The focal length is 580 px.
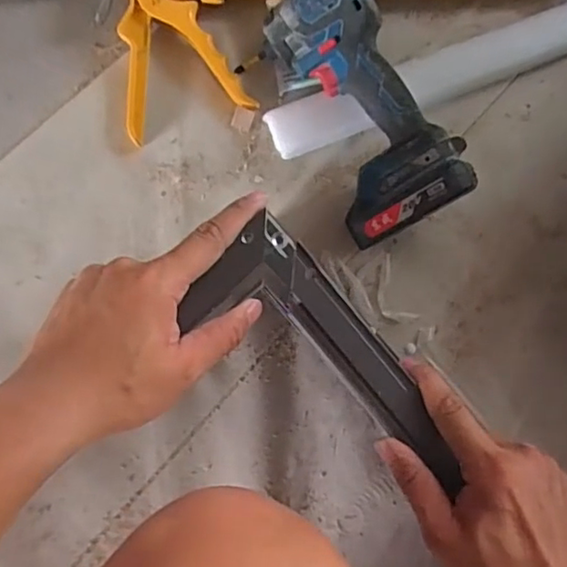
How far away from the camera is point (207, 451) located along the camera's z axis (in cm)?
55.5

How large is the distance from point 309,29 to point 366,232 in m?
0.18

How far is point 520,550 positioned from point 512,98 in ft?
1.44

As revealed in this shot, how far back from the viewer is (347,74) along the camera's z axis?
509mm

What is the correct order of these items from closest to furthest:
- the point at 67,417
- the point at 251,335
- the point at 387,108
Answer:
the point at 67,417
the point at 387,108
the point at 251,335

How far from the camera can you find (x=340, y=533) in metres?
0.56

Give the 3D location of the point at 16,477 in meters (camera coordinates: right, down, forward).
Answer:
(-0.134, 0.098, 0.302)

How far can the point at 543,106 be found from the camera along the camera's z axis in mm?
582

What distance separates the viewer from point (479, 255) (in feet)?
1.88

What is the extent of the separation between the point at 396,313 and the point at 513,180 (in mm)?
180

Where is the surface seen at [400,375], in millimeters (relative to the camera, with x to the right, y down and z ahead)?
(79, 61, 387)

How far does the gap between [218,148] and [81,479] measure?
333 mm

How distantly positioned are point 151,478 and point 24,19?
1.441 ft

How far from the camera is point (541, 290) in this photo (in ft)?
1.89

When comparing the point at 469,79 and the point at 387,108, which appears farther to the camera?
the point at 469,79

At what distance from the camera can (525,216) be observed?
1.891 feet

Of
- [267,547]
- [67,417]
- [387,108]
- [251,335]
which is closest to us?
[267,547]

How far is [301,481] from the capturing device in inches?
22.03

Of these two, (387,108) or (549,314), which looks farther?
(549,314)

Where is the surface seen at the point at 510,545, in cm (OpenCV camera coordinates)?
(13.2, 15.2, 33.0)

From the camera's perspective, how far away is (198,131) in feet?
1.83

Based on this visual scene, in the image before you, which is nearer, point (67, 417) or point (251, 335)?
point (67, 417)

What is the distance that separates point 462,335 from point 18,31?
0.51m
